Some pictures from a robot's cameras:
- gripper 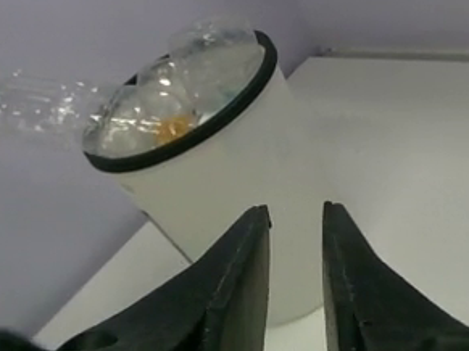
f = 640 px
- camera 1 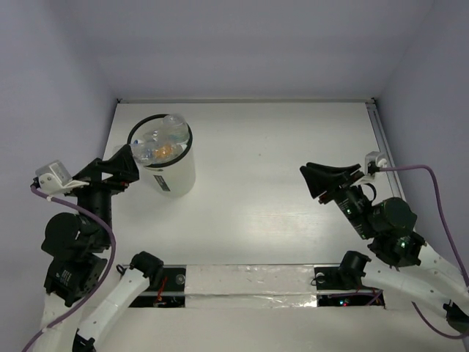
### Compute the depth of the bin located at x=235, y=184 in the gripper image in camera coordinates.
0.539 metres

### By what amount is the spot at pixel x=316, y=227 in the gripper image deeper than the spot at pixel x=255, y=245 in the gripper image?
0.481 metres

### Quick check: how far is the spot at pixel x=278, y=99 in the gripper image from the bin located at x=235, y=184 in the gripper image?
0.080 metres

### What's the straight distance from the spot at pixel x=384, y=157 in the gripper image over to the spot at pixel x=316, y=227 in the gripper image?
0.211 metres

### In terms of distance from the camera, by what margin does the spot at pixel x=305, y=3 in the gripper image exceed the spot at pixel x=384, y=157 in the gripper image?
0.287 metres

